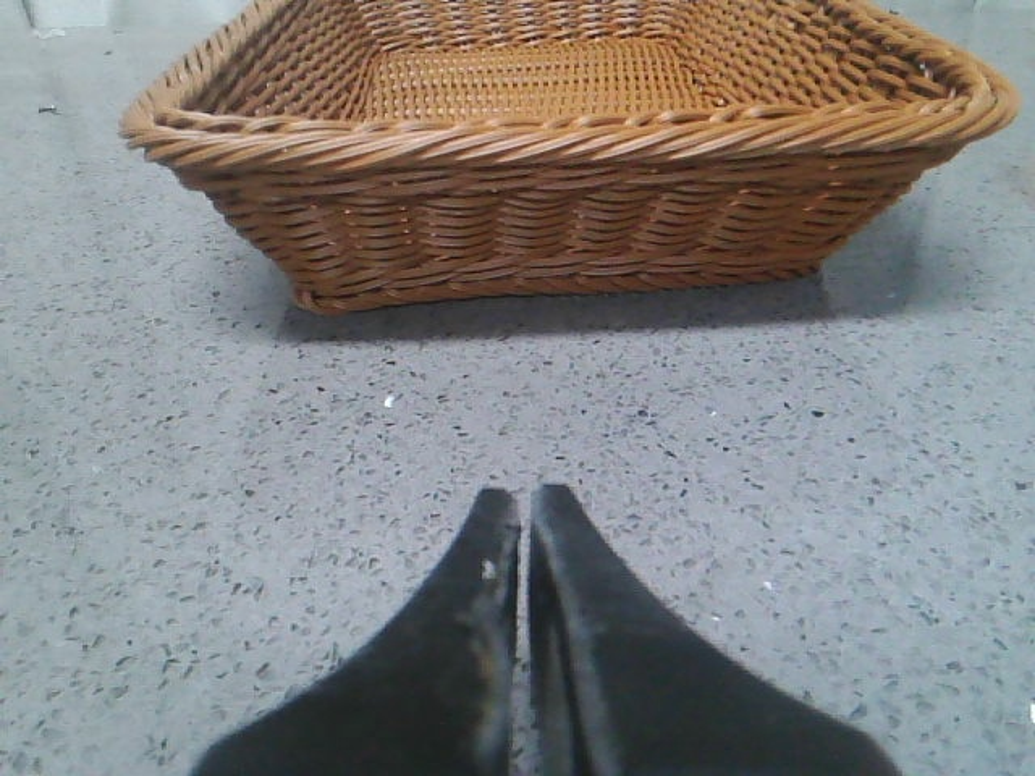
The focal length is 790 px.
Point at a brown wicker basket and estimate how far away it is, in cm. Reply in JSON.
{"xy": [566, 202], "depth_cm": 21.9}
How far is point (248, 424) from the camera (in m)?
0.213
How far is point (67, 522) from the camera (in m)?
0.185
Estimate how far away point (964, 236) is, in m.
0.289
